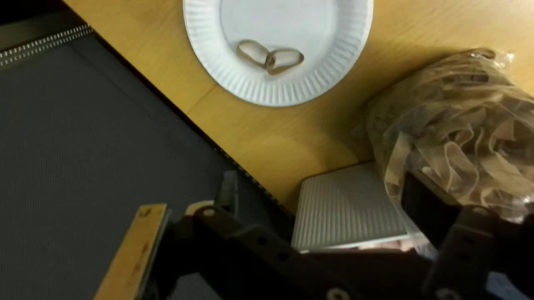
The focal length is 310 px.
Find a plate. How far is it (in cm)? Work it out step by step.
Location: (278, 21)
Edges: (195, 53), (360, 53)
Apparent span = 360 - 195 = 165 px
Physical span ~ 21.2 cm
Distance from the camera = focal length * physical span / apparent span = 310 * 21.2 / 165 = 39.8 cm
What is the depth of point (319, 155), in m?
0.476
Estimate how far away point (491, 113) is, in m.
0.254
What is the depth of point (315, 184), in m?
0.480
